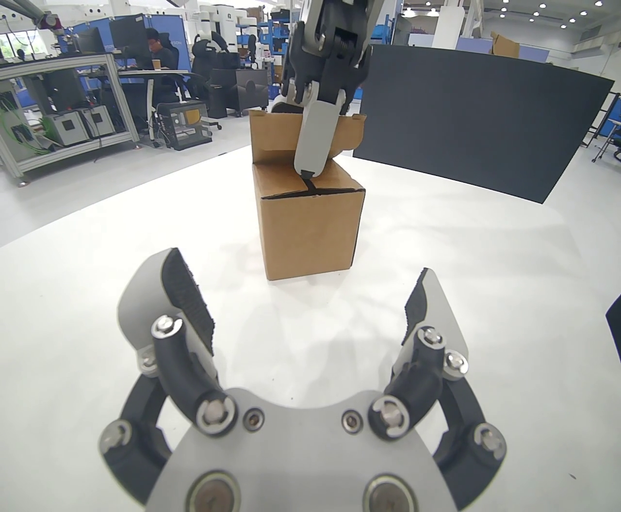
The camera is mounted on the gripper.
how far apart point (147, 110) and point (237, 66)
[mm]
2214
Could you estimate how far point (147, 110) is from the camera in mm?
2505
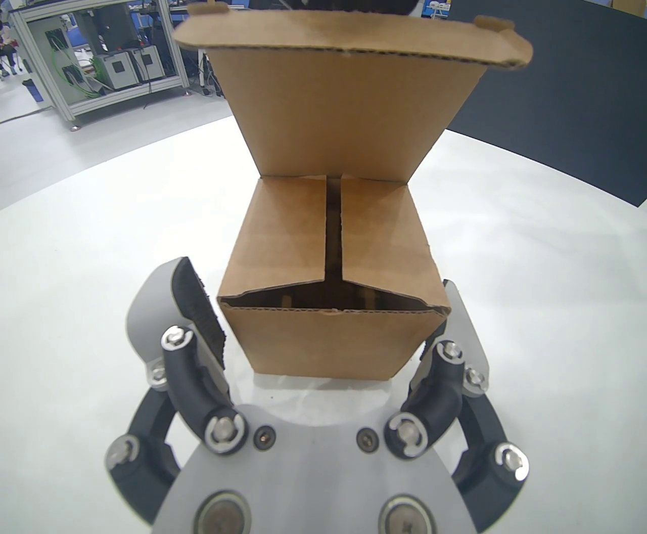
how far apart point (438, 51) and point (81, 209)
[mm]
345
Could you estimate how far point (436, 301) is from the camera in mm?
80
